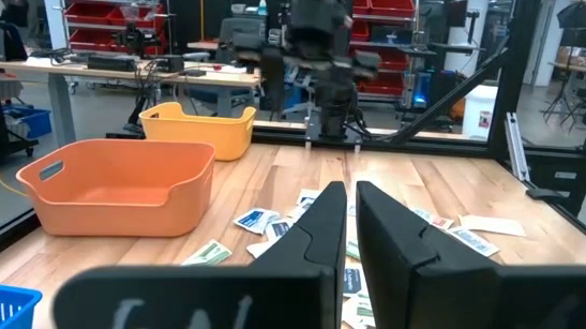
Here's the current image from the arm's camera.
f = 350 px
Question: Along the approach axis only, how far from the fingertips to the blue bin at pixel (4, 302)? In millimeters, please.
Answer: Roughly 100 millimeters.

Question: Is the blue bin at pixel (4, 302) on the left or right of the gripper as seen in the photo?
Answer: Left for the blue bin at pixel (4, 302).

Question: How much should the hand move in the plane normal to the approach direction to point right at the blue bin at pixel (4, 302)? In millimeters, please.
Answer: It's 244 millimeters left and 145 millimeters down in the gripper's frame.

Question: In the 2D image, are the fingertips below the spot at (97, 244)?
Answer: No.

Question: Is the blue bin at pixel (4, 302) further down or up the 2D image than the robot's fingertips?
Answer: In the 2D image, the blue bin at pixel (4, 302) appears further down.

